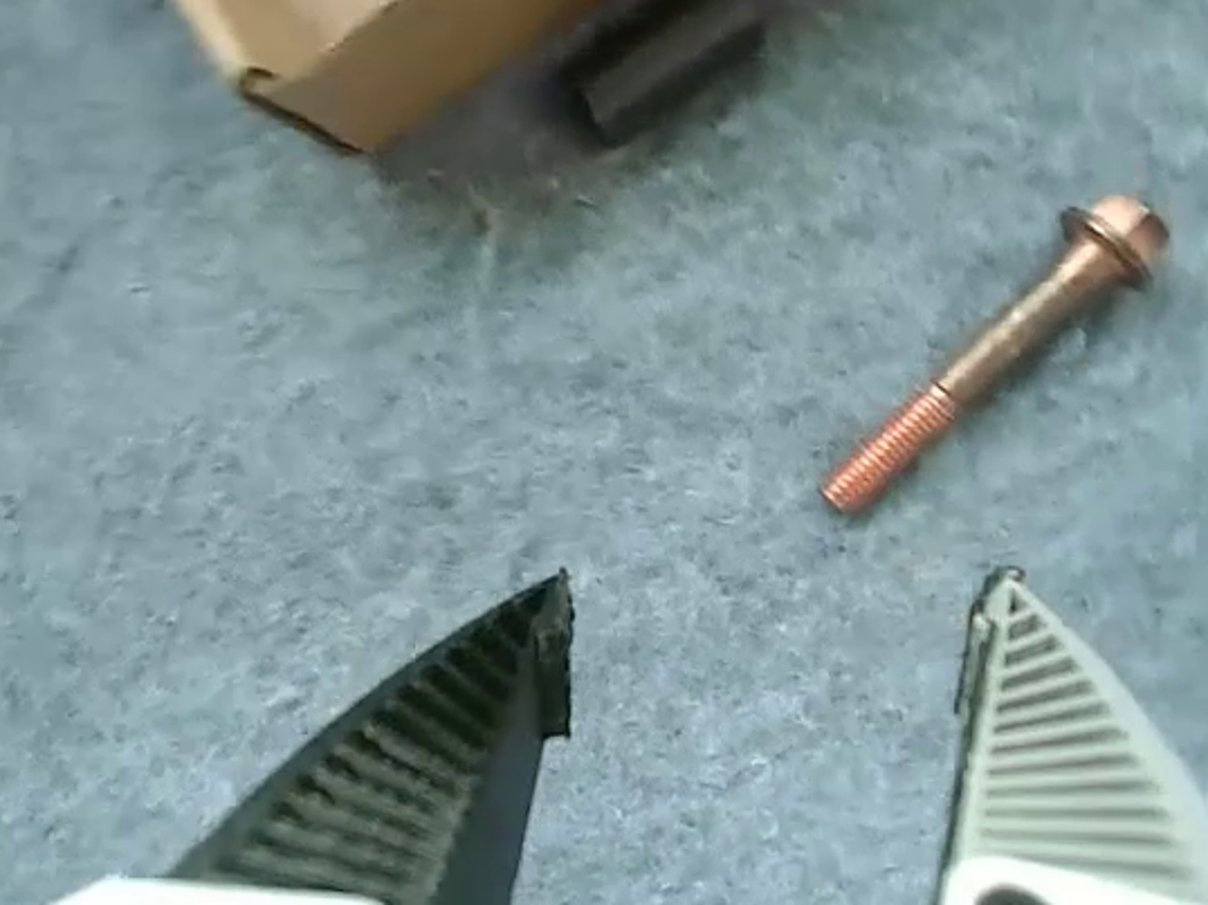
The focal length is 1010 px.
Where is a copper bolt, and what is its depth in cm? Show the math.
Position in the image: (1117, 239)
Edge pixels: (841, 510), (1145, 207)
Span in the image = √((1145 − 841)² + (510 − 207)²) = 429 px
Actual span ≈ 7.4 cm
Depth = focal length × actual span ÷ span in the image = 1010 × 7.4 ÷ 429 = 17.4 cm
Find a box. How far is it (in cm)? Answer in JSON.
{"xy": [313, 14], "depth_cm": 20.4}
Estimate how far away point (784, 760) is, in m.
0.20
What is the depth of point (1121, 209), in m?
0.18
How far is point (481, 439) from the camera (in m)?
0.21
